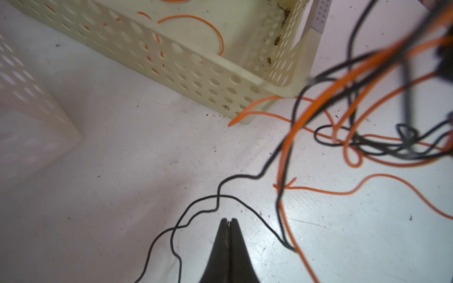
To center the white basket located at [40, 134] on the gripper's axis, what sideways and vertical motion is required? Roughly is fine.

Move 13 centimeters left and 4 centimeters up.

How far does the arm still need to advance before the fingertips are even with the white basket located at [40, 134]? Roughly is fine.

Close to 4 centimeters.

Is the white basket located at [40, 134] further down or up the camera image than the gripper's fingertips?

The white basket located at [40, 134] is further up in the camera image.

